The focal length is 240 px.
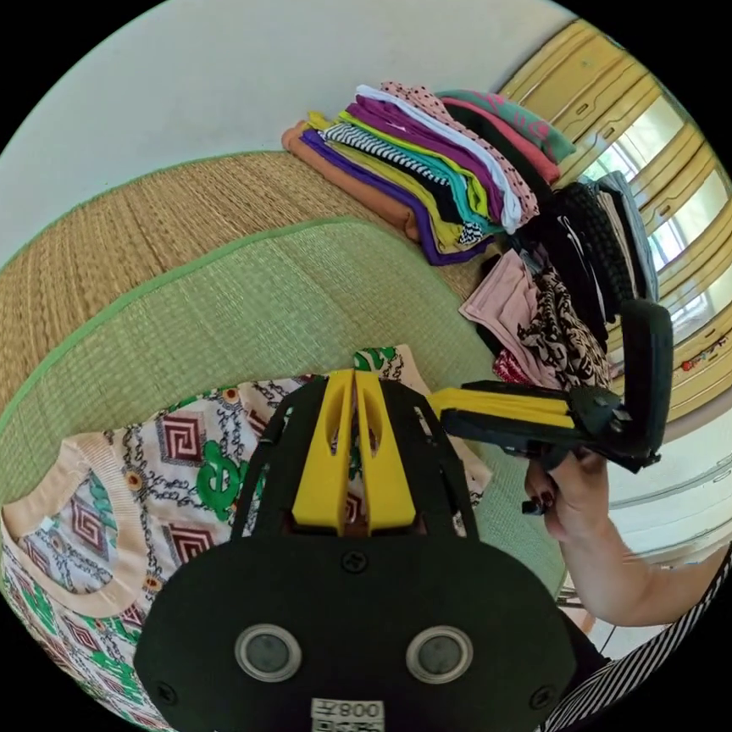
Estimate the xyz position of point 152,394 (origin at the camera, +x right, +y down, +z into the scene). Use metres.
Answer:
(-0.184, 0.021, 0.153)

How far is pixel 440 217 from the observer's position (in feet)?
1.28

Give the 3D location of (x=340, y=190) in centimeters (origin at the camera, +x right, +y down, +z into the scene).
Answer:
(-5.0, -36.4, 41.6)

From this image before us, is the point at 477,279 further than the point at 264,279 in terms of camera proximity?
Yes

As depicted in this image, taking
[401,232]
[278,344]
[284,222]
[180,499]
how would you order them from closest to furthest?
[180,499] < [278,344] < [284,222] < [401,232]

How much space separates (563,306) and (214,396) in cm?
69.0

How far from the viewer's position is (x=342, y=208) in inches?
15.31

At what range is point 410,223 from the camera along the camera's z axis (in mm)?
413

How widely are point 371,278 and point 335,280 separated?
0.204 feet

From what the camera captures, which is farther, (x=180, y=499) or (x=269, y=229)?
(x=269, y=229)

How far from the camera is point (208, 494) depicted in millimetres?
145

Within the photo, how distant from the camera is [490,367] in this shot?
1.324ft

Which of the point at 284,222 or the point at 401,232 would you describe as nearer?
the point at 284,222

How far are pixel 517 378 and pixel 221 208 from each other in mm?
588

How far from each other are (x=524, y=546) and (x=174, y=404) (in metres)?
0.53

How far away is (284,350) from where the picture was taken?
0.757 feet

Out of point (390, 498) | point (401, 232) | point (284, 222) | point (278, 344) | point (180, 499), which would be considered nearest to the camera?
point (390, 498)

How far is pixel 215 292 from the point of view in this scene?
0.719ft

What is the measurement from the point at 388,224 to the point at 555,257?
73.4 cm

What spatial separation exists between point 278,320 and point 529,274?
64.7cm

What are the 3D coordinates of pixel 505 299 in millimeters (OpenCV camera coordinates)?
(311, -152, 471)

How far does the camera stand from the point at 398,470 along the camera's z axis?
7.3 centimetres

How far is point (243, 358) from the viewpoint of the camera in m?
0.21
